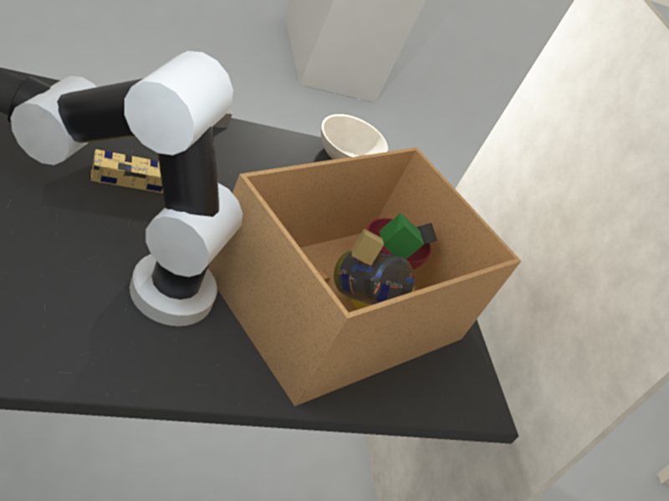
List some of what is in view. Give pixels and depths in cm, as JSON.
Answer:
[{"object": "jar", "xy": [373, 278], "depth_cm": 124.3}, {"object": "block", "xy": [367, 247], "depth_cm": 123.6}]

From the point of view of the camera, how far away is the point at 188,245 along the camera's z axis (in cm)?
111.2

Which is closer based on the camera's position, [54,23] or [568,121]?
[568,121]

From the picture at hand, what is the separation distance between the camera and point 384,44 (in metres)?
3.367

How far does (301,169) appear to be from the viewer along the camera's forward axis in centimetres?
127.0

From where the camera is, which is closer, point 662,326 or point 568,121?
point 662,326

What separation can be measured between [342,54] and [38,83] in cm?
230.4

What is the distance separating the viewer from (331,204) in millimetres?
1410

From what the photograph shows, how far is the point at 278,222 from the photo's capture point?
1149mm

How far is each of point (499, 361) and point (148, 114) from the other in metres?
0.986

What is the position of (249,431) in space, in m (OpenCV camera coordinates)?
(-0.231, 0.492, 2.095)

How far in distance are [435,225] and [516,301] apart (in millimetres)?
326

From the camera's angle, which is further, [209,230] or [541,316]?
[541,316]

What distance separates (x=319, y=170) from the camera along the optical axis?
130.2cm

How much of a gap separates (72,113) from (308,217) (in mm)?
450

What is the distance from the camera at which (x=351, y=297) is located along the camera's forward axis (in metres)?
1.318

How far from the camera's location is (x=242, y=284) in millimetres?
1249

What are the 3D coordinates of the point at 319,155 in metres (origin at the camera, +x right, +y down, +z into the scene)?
(-0.032, -0.210, 1.703)
